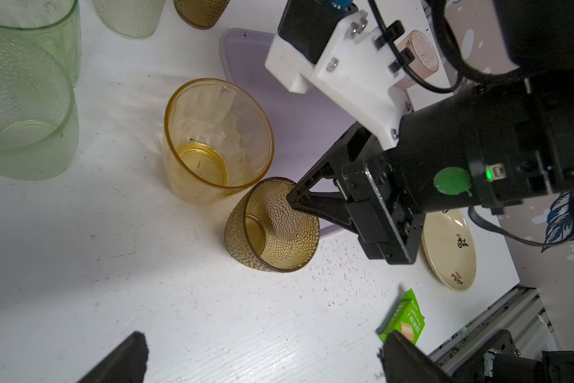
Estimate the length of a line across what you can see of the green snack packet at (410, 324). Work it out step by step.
Actual span ≈ 4.7 cm
Opposite edges: (393, 312), (421, 331)
Apparent span = √((421 − 393)² + (331 − 312)²) = 34 px
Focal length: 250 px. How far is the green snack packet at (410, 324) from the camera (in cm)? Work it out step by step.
Depth = focal length × actual span ÷ apparent span = 250 × 4.7 ÷ 34 = 34.6 cm
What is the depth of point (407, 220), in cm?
14.2
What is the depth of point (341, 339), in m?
0.295
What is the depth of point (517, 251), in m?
0.597
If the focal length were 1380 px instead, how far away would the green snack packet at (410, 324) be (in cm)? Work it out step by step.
Depth = focal length × actual span ÷ apparent span = 1380 × 4.7 ÷ 34 = 190.8 cm
